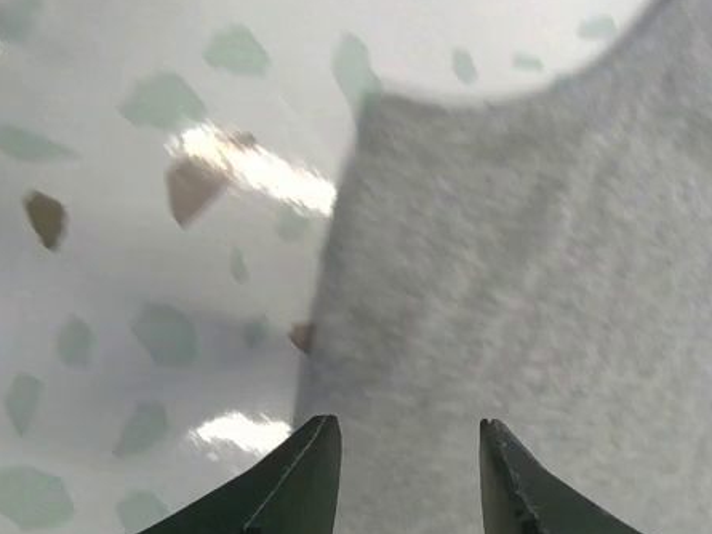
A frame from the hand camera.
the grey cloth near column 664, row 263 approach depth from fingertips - 0.090 m
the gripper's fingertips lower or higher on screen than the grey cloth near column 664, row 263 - lower
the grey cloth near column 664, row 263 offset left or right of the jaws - 0.091 m right
